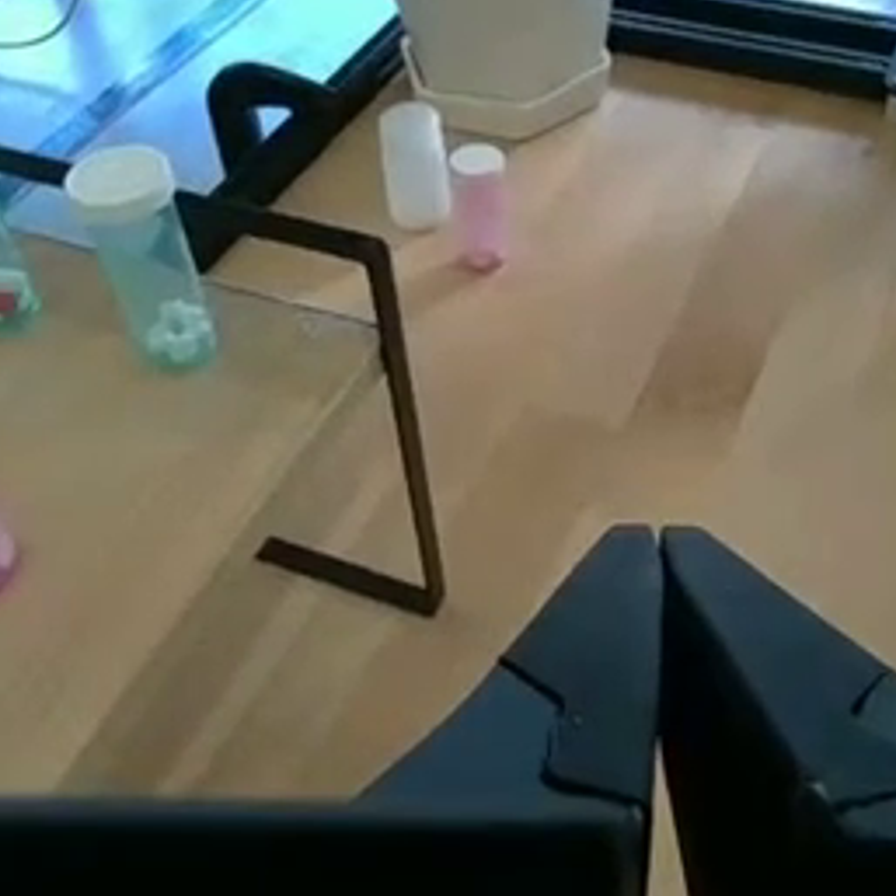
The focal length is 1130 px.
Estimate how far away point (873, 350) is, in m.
0.544
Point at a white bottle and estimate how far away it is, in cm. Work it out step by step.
Location: (416, 172)
Opposite edges: (407, 102), (422, 226)
Size in the image = sqrt((422 - 407)^2 + (226 - 102)^2) = 125 px
True size: about 6.6 cm
Distance from the camera = focal length * true size / size in the image = 1130 * 6.6 / 125 = 59.7 cm
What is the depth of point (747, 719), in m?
0.070
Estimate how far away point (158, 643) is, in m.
0.268
